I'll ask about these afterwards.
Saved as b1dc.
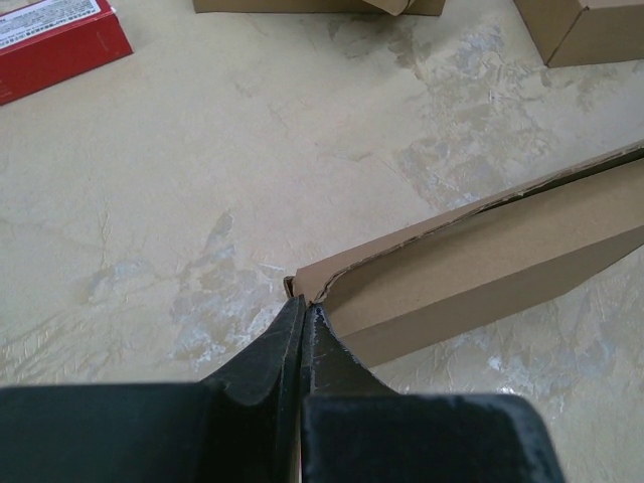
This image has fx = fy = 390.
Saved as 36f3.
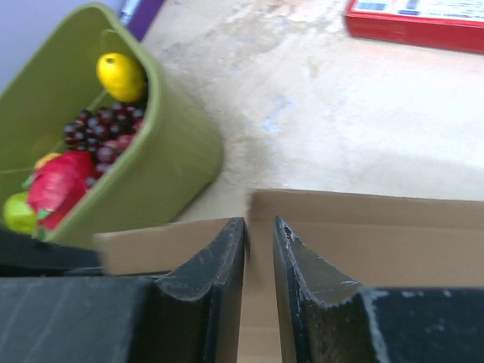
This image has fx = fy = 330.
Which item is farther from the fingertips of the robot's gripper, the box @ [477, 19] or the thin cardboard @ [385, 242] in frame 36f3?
box
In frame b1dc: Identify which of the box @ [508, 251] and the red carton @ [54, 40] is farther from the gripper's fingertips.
red carton
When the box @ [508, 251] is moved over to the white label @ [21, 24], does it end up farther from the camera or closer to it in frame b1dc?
farther
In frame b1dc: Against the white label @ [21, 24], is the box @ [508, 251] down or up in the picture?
down
